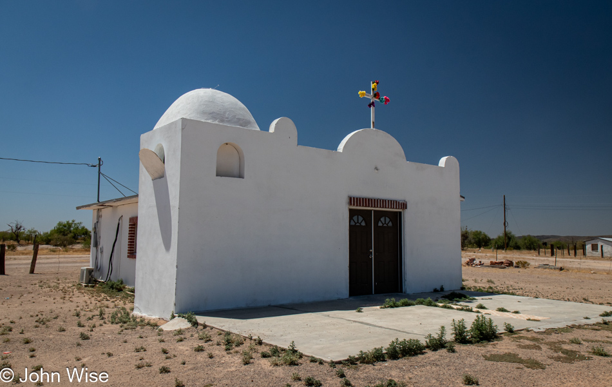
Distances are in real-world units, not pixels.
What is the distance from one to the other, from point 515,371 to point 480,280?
14736 mm

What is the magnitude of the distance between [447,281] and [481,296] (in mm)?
1444

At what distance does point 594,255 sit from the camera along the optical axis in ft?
156

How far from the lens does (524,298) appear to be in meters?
11.0

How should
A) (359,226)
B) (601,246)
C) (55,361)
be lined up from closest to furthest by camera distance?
(55,361) → (359,226) → (601,246)

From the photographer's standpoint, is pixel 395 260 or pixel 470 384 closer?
pixel 470 384

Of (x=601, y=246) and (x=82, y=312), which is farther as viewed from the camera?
(x=601, y=246)

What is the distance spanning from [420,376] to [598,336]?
3982 millimetres

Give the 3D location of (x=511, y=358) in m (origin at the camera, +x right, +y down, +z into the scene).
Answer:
(2.59, 2.07, 5.19)

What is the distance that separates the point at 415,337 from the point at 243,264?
4.09 m

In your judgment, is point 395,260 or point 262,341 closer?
point 262,341

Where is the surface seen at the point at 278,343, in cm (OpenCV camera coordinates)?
(-39, 211, 583)

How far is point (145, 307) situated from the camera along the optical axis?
29.7 ft

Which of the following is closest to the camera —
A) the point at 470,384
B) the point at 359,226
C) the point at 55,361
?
the point at 470,384

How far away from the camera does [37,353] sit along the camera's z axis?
19.0 ft

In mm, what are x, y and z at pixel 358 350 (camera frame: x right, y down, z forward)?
(691, 2064, 5438)

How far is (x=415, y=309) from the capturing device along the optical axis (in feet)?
29.5

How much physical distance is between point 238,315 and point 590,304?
8860 millimetres

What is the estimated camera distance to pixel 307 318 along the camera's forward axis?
7742 mm

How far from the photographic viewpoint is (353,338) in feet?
20.0

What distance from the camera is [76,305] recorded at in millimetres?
10281

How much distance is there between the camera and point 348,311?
873 cm

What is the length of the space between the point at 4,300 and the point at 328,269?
29.0ft
